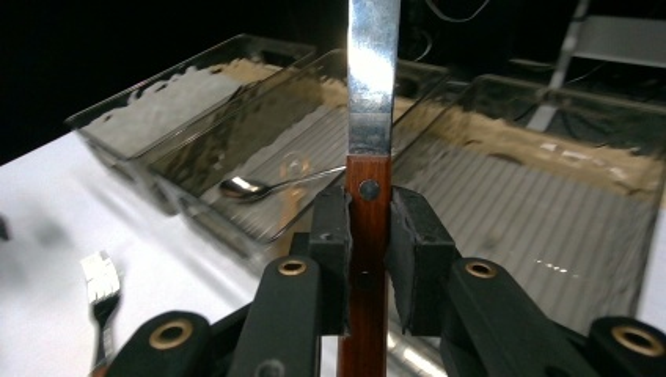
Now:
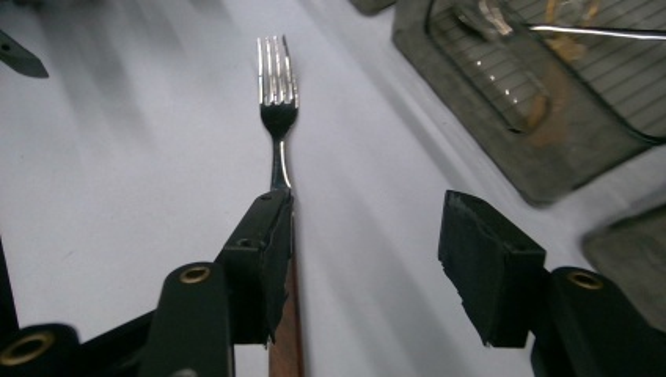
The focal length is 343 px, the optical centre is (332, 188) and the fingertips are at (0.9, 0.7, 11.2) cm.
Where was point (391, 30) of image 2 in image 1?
[188, 219]
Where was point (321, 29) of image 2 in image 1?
[139, 234]
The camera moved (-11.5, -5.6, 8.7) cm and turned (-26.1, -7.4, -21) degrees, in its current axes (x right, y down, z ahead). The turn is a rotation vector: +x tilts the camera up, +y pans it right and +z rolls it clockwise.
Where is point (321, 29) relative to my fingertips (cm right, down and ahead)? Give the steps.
Same point in image 1: (139, 234)
Lens distortion: small
Corrected for the turn = (139, 234) rotated by (26.1, 7.4, 21) degrees = (205, 11)
Parallax in x = 205 - 321 = -116 px
Pixels from centre = 205 - 332 = -127 px
Depth = (focal length * move right - pixels from centre * move ahead) / parallax = (343 * (-11.5) - (-127) * 8.7) / (-116) = (-3944.5 - (-1104.9)) / (-116) = -2839.6 / (-116) = 24.5 cm
Right of the camera = (x - centre x) * depth / focal length = (321 - 332) * 24.5 / 343 = -0.8 cm
Down from the camera = (y - centre y) * depth / focal length = (29 - 188) * 24.5 / 343 = -11.4 cm
Offset = (right, down, depth) - fingertips = (-0.8, -11.4, 24.5) - (0.9, 0.7, 11.2) = (-1.7, -12.1, 13.3) cm
Between the fingers? no
